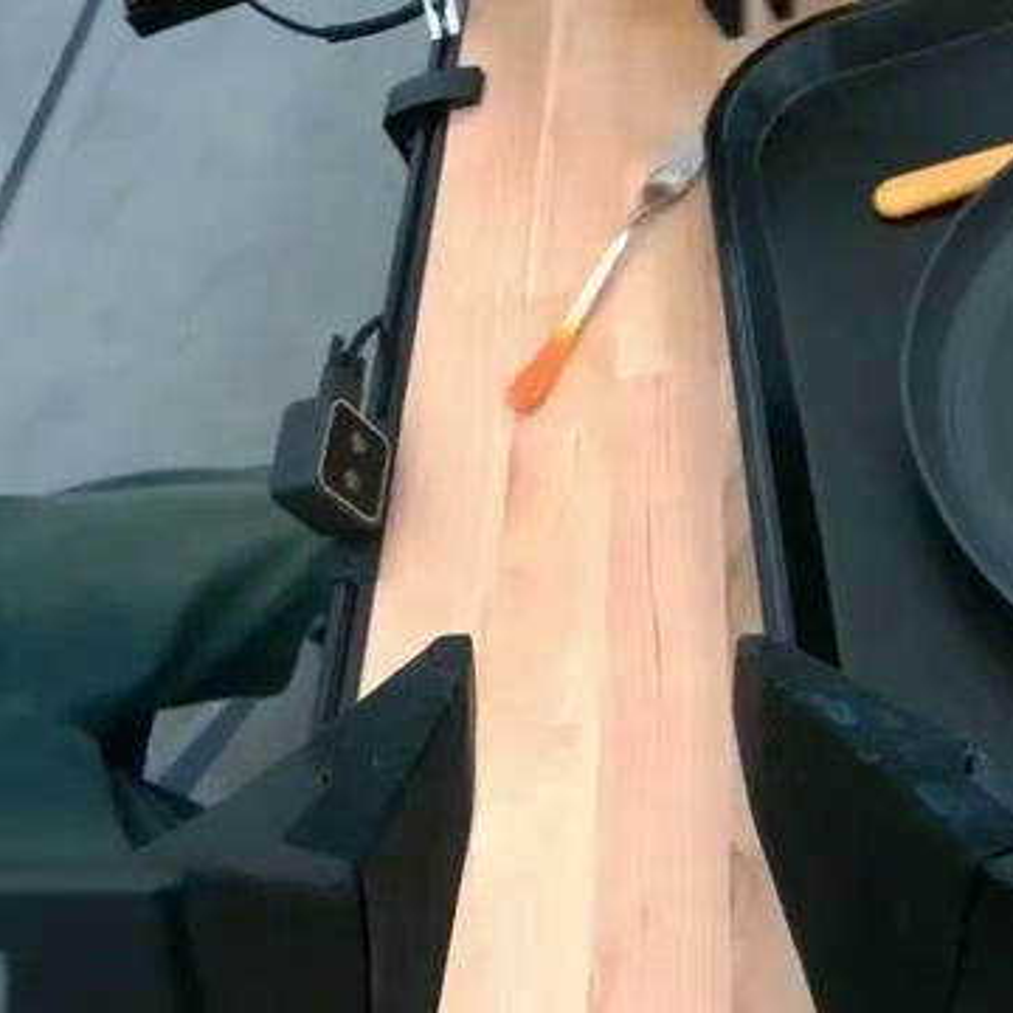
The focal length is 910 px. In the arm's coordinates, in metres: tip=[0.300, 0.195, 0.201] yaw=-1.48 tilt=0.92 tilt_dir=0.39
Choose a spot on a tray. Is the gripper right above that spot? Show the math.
Tray: pixel (904, 83)
Going straight down, the gripper lands at: (807, 878)
Offset right in the image ≈ 0.089 m
Offset up in the image ≈ 0.329 m
Image right, in the arm's axes = (cos(yaw), sin(yaw)) = (cos(-1.48), sin(-1.48)) = (0.091, -0.996)
Image up, in the arm's axes = (-sin(yaw), cos(yaw)) = (0.996, 0.091)
Move = offset right × image right + offset up × image up = 0.089 × (0.091, -0.996) + 0.329 × (0.996, 0.091) = (0.336, -0.059) m
New position = tip + move = (0.300, 0.195) + (0.336, -0.059) = (0.636, 0.136) m
Distance to move = √(0.336² + (-0.059)²) = 0.341 m
Lined up (within 0.02 m)? 0.341 ≥ 0.02, so no
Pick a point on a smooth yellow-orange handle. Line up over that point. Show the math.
Smooth yellow-orange handle: pixel (927, 187)
Going straight down, the gripper lands at: (807, 878)
Offset right in the image ≈ 0.085 m
Offset up in the image ≈ 0.260 m
Image right, in the arm's axes = (cos(yaw), sin(yaw)) = (cos(-1.48), sin(-1.48)) = (0.091, -0.996)
Image up, in the arm's axes = (-sin(yaw), cos(yaw)) = (0.996, 0.091)
Move = offset right × image right + offset up × image up = 0.085 × (0.091, -0.996) + 0.260 × (0.996, 0.091) = (0.267, -0.061) m
New position = tip + move = (0.300, 0.195) + (0.267, -0.061) = (0.567, 0.134) m
Distance to move = √(0.267² + (-0.061)²) = 0.274 m
Lined up before moving (within 0.02 m)? 0.274 ≥ 0.02, so no
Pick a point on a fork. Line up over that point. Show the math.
Fork: pixel (679, 170)
Going straight down, the gripper lands at: (807, 878)
Offset right in the image ≈ -0.015 m
Offset up in the image ≈ 0.316 m
Image right, in the arm's axes = (cos(yaw), sin(yaw)) = (cos(-1.48), sin(-1.48)) = (0.091, -0.996)
Image up, in the arm's axes = (-sin(yaw), cos(yaw)) = (0.996, 0.091)
Move = offset right × image right + offset up × image up = -0.015 × (0.091, -0.996) + 0.316 × (0.996, 0.091) = (0.313, 0.044) m
New position = tip + move = (0.300, 0.195) + (0.313, 0.044) = (0.613, 0.239) m
Distance to move = √(0.313² + 0.044²) = 0.316 m
Lined up before moving (within 0.02 m)? 0.316 ≥ 0.02, so no
